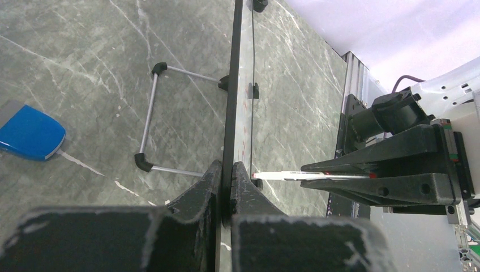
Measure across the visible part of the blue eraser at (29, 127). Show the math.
Physical span ≈ 4.5 cm
Endpoints: (18, 155), (38, 109)
Span in pixels = √((38 − 18)² + (155 − 109)²) = 50 px
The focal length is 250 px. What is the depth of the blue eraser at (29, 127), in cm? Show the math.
Distance = focal length × physical span / span in pixels = 250 × 4.5 / 50 = 22.5 cm
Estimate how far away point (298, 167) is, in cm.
43.1
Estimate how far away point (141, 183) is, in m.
0.278
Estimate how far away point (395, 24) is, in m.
0.640
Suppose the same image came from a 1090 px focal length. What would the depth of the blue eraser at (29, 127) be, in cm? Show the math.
Distance = focal length × physical span / span in pixels = 1090 × 4.5 / 50 = 98.1 cm
